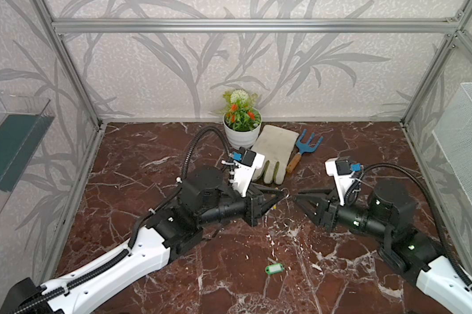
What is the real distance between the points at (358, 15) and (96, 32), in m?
0.800
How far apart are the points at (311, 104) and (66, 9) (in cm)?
86.5
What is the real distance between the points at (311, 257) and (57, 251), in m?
0.721
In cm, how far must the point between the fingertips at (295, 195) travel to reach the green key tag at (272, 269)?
27.4
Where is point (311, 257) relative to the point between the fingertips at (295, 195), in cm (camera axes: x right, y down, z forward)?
7.5, 19.7, 18.4
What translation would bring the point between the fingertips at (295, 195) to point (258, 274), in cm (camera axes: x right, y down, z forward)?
-7.2, 23.3, 15.4
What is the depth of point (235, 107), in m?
1.010
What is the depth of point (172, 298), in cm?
83.4
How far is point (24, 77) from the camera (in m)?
0.885
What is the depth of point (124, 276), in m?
0.489
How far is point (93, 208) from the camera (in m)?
1.005
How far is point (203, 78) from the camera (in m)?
1.149
